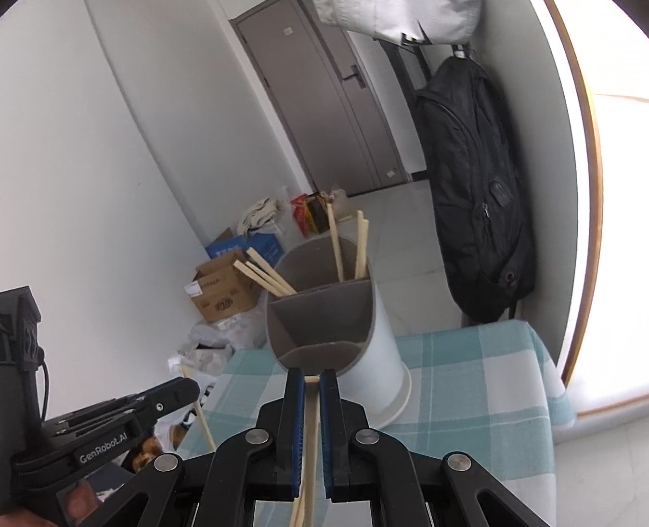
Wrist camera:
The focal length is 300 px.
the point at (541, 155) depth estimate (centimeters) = 28
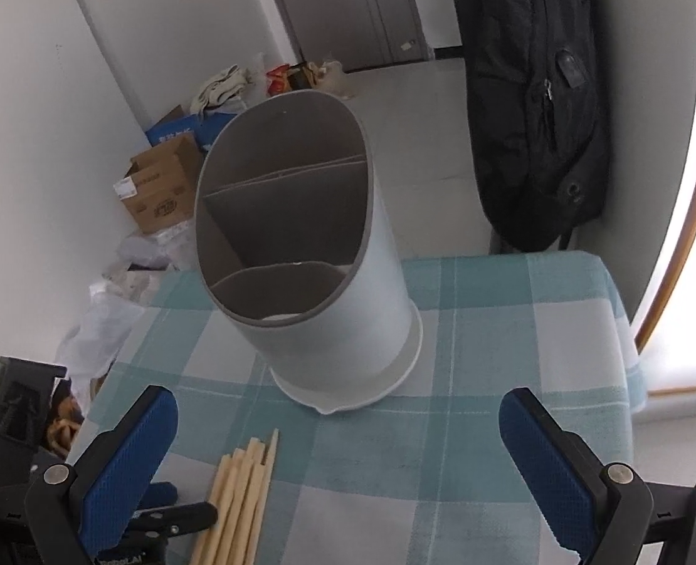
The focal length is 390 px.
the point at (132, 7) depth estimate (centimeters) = 105
